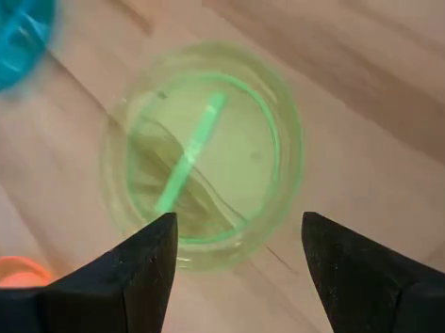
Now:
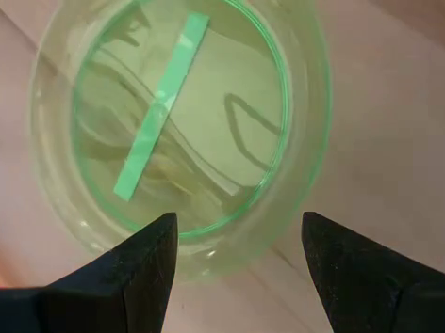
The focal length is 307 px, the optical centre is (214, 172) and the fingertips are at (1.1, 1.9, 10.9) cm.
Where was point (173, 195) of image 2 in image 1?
[196, 212]
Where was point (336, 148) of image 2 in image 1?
[308, 188]
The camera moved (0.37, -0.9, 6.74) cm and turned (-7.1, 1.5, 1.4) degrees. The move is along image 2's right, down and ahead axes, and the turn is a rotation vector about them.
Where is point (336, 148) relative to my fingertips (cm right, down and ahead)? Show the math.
Same point in image 1: (308, 188)
Lens distortion: small
With the camera's turn undone = (308, 188) rotated by (7.1, -1.5, -1.4) degrees = (299, 148)
Disparity in x = 299 - 336 = -37 px
Pixels from centre = 299 - 214 = 85 px
Depth = (focal length * move right - pixels from centre * move ahead) / disparity = (307 * 0.37 - 85 * 6.74) / (-37) = (113.59 - 572.9) / (-37) = -459.31 / (-37) = 12.4 cm
Right of the camera = (x - centre x) * depth / focal length = (336 - 214) * 12.4 / 307 = 4.9 cm
Down from the camera = (y - centre y) * depth / focal length = (148 - 172) * 12.4 / 307 = -1.0 cm
From the fingertips = (right, down, depth) - fingertips = (4.9, -1.0, 12.4) - (1.1, 1.9, 10.9) = (3.8, -2.9, 1.5) cm
If I closed now, would that point be between the fingertips? no
